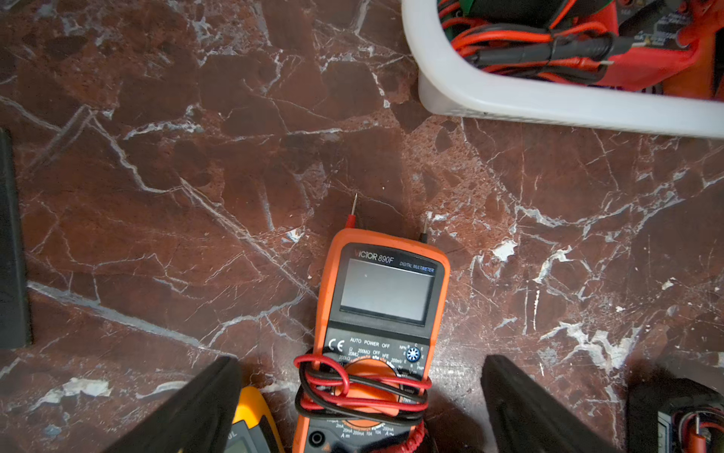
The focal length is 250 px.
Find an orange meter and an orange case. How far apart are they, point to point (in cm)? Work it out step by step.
Orange meter: pixel (385, 277), depth: about 16.0 cm
Orange case: pixel (350, 234), depth: about 15.8 cm
Offset in the image plane: about 3.3 cm
Depth offset = 16.0 - 15.8 = 0.2 cm
Total distance = sqrt(offset in the image plane^2 + depth offset^2) = sqrt(3.3^2 + 0.2^2) = 3.3 cm
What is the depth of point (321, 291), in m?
0.163
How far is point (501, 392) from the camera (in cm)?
8.2
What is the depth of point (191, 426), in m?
0.071
